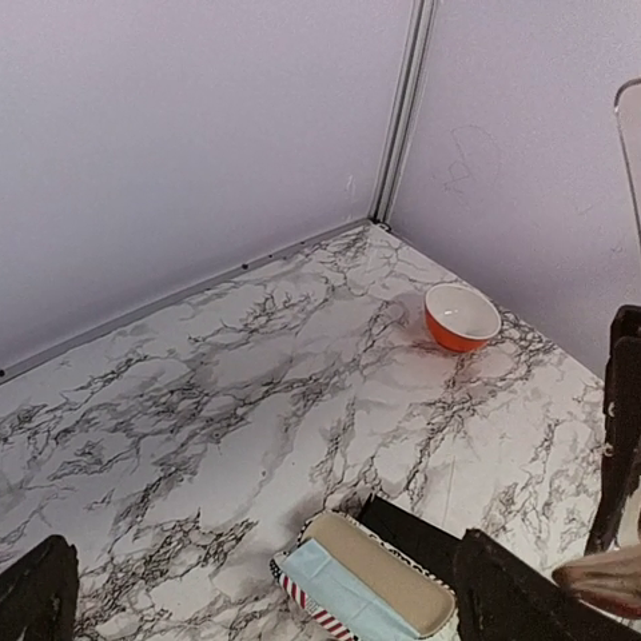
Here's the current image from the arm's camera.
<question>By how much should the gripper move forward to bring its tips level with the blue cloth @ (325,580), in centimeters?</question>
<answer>17.0 cm ahead.</answer>
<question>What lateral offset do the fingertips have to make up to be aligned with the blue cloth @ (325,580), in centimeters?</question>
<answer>5.6 cm to the right, approximately.</answer>
